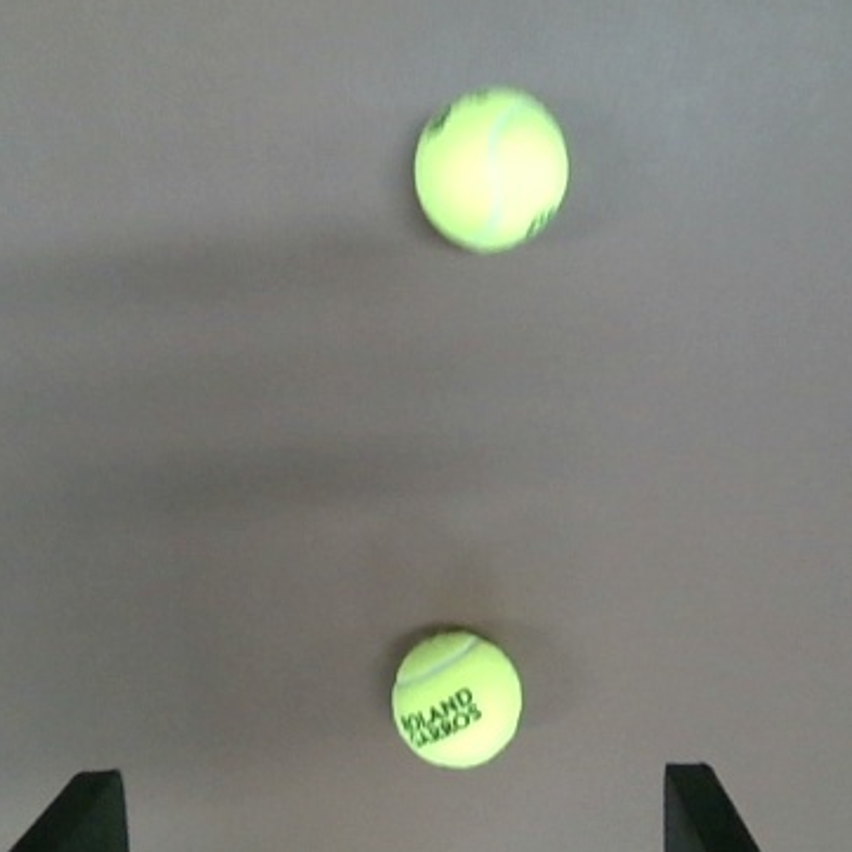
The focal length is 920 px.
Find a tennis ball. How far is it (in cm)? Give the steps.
Location: (489, 161)
Opposite edges: (421, 205), (561, 135)
Span in pixels = sqrt((561 - 421)**2 + (205 - 135)**2) = 157 px
True span ~ 6.6 cm
Distance from the camera = focal length * true span / span in pixels = 920 * 6.6 / 157 = 38.7 cm
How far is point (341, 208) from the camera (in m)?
0.436
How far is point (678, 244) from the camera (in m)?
0.442
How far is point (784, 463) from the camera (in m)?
0.475
